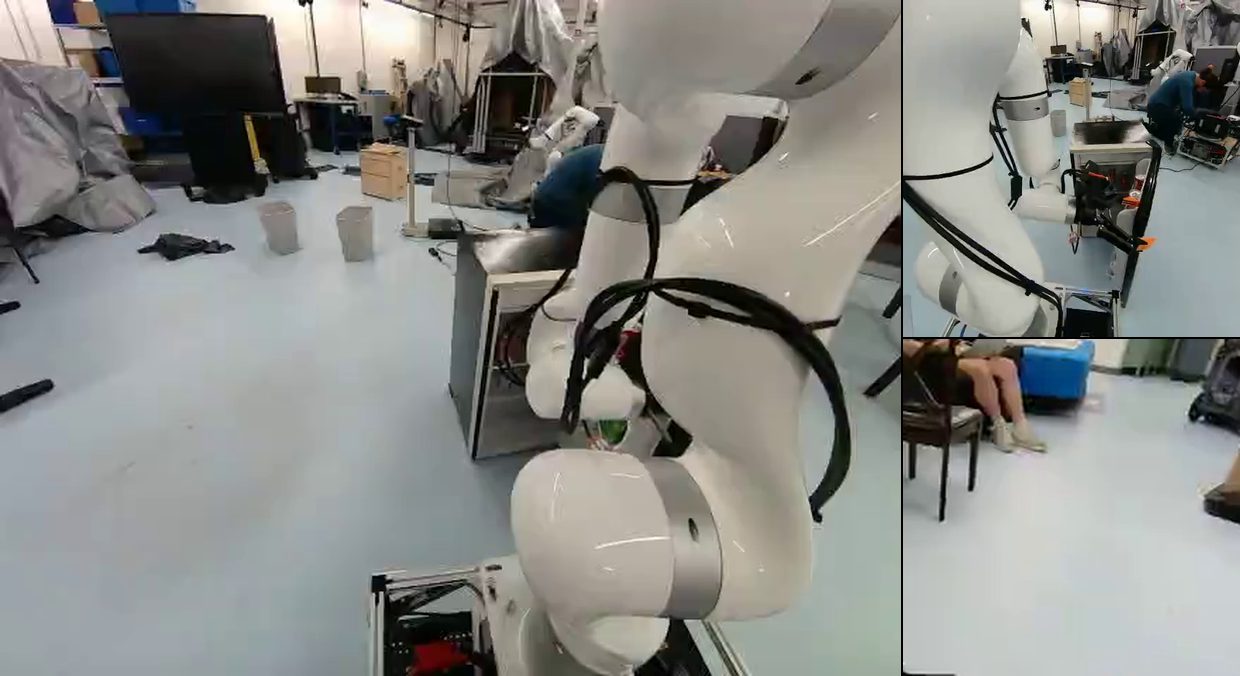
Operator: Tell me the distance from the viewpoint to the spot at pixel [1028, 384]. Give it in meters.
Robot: 4.05 meters
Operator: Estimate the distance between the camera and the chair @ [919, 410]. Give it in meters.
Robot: 1.88 meters
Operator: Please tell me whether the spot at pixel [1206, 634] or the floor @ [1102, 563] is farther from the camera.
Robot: the floor @ [1102, 563]
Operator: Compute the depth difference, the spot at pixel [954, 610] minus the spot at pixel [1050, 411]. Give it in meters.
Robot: -3.06 meters
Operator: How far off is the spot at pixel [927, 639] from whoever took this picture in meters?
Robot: 1.19 meters
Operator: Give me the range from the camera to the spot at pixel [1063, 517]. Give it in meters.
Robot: 2.26 meters
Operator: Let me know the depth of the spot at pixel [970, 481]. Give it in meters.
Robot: 2.33 meters
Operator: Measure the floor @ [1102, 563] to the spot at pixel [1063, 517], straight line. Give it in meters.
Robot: 0.44 meters
